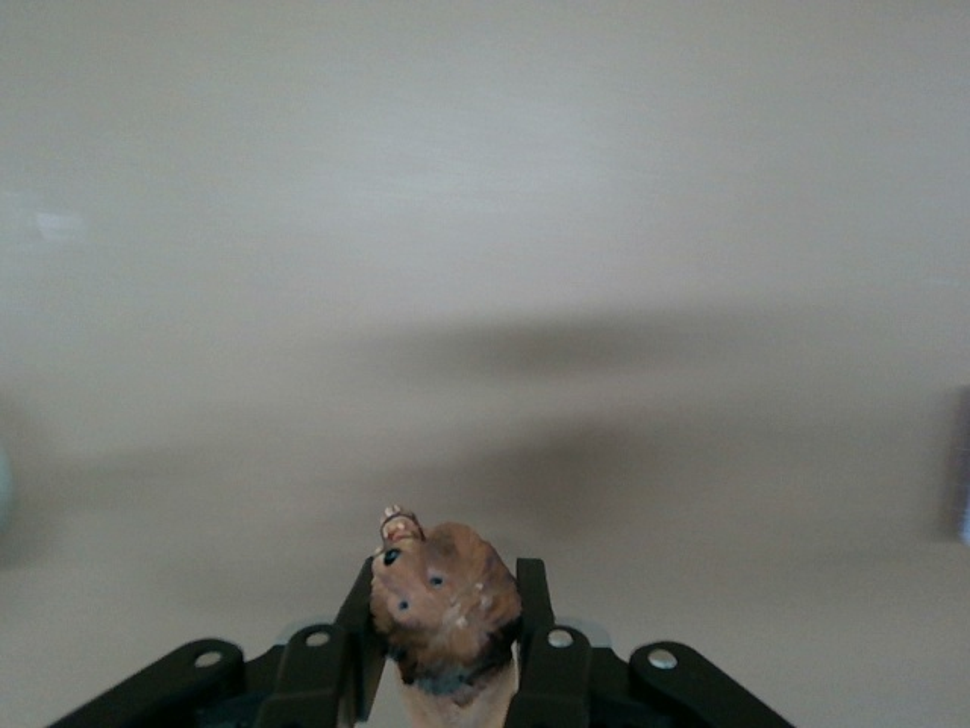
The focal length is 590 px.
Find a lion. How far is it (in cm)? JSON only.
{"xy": [443, 607], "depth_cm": 12.9}
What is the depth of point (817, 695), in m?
0.344
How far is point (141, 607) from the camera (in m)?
0.351
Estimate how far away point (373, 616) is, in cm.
13.2
